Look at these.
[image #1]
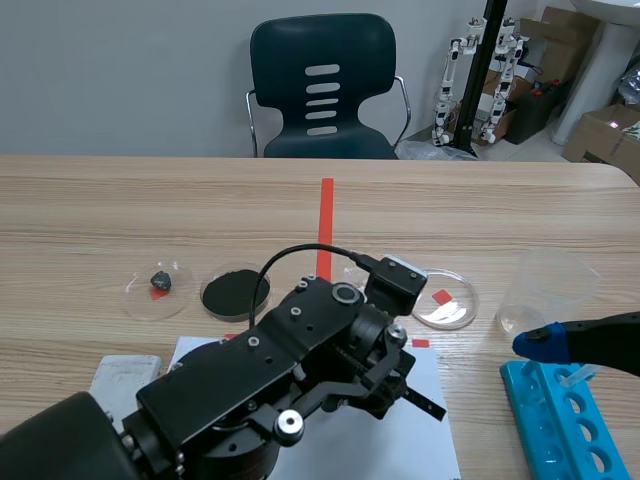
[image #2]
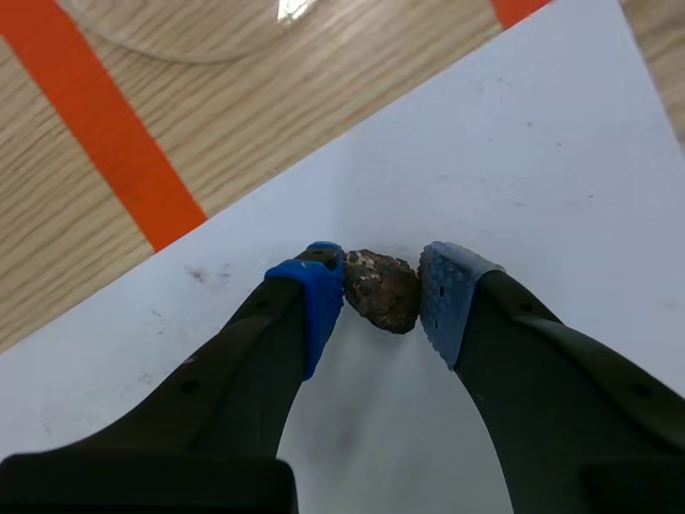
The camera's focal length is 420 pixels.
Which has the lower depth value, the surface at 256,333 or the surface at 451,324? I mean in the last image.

the surface at 256,333

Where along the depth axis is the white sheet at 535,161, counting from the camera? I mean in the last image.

approx. 113mm

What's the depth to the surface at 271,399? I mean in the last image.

approx. 95mm

